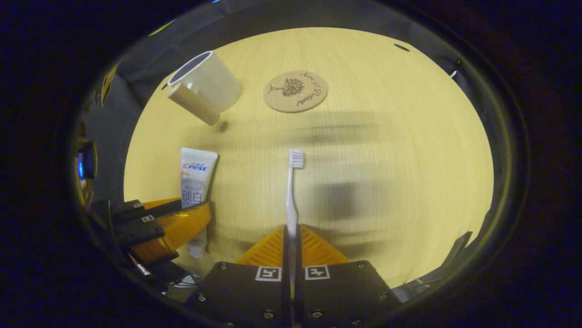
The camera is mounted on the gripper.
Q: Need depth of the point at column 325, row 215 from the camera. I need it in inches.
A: Around 5.8 in
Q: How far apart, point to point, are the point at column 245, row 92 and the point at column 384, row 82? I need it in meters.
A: Around 0.234 m
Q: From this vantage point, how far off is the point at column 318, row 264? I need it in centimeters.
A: Around 7.8 cm
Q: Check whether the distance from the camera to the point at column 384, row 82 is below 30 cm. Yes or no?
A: Yes
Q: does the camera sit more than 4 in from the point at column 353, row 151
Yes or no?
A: Yes
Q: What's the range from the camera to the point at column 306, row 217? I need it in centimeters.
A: Around 15.0 cm
